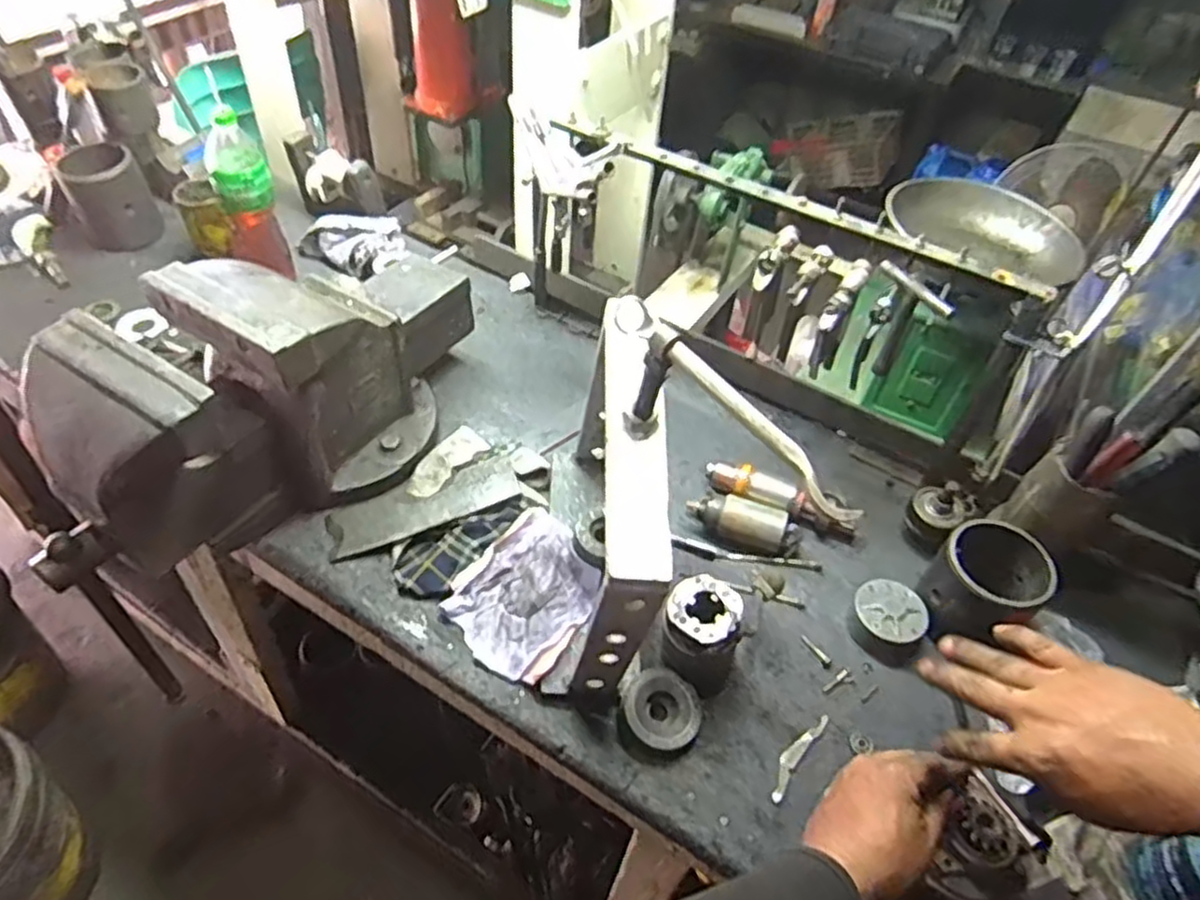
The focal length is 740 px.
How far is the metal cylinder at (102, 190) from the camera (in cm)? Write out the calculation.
Endpoints: (84, 145), (140, 249)
Actual size ≈ 19.0 cm
Size in the image = √((140 − 84)² + (249 − 145)²) = 118 px
Distance = focal length × actual size ÷ size in the image = 740 × 19.0 ÷ 118 = 119.2 cm
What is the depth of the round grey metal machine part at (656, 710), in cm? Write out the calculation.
Endpoints: (661, 666), (661, 754)
Actual size ≈ 9.0 cm
Size in the image = 754 − 666 = 88 px
Distance = focal length × actual size ÷ size in the image = 740 × 9.0 ÷ 88 = 75.7 cm
